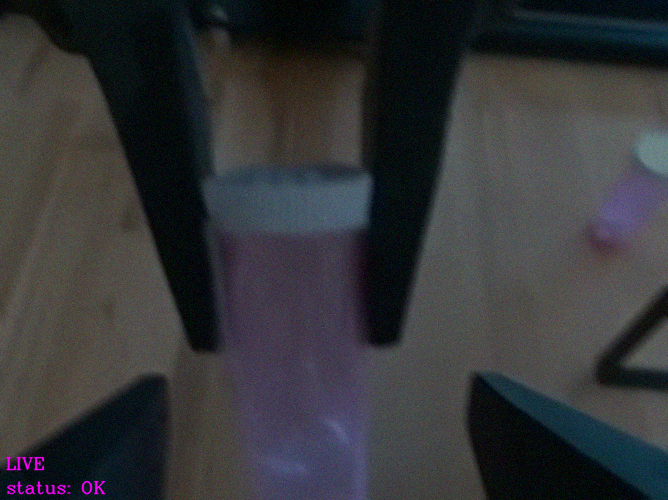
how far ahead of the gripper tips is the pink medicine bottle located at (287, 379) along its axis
9 millimetres
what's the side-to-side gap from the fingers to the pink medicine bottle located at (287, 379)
left 7 millimetres
